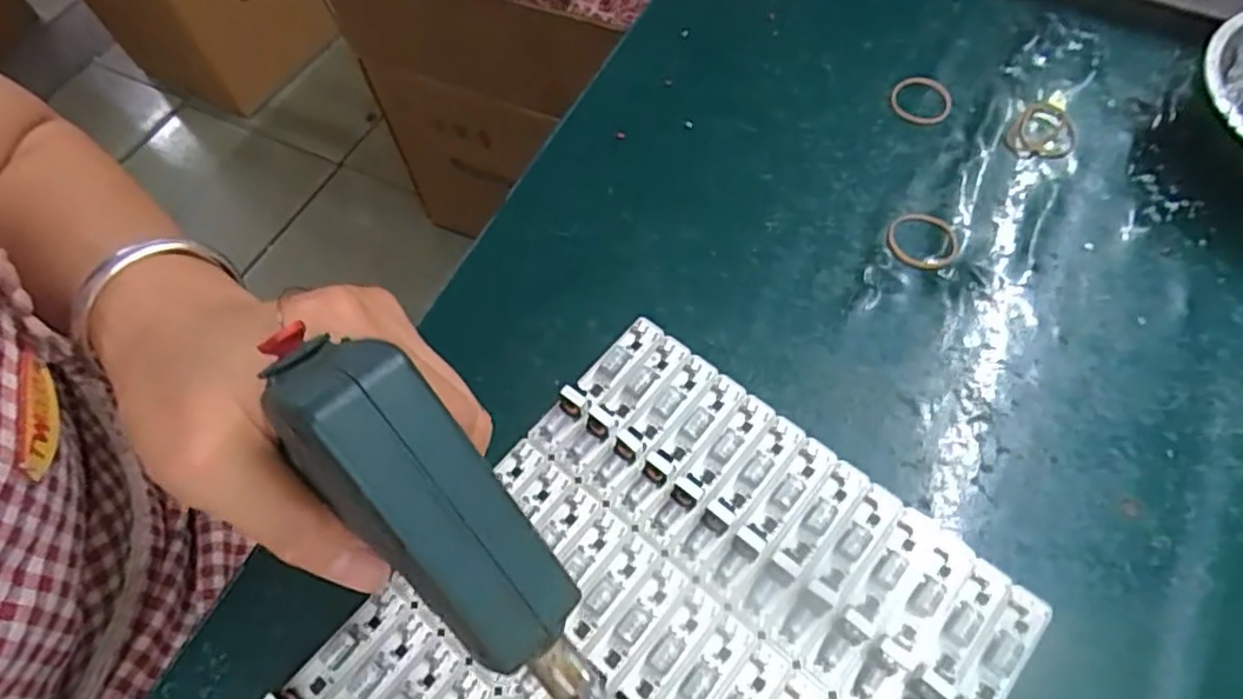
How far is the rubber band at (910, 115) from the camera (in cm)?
37.2
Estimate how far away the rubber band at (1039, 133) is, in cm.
35.2
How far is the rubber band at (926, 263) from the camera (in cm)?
33.1
